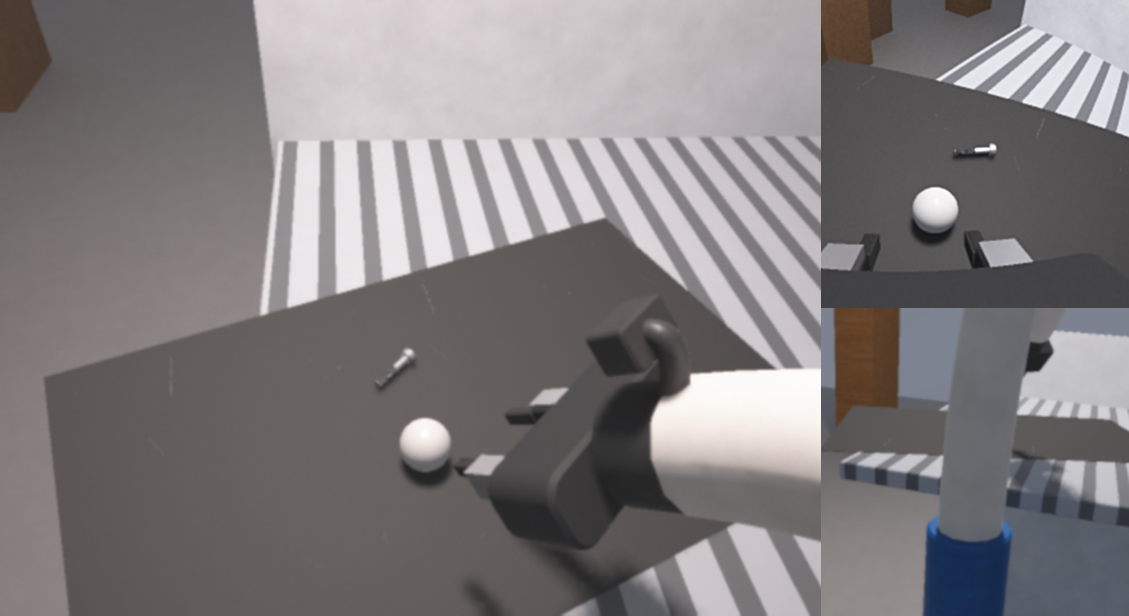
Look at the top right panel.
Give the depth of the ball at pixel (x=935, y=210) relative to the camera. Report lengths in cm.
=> 22.9
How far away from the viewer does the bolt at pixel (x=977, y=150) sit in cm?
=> 31.8
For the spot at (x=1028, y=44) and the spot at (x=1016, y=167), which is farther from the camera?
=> spot at (x=1028, y=44)
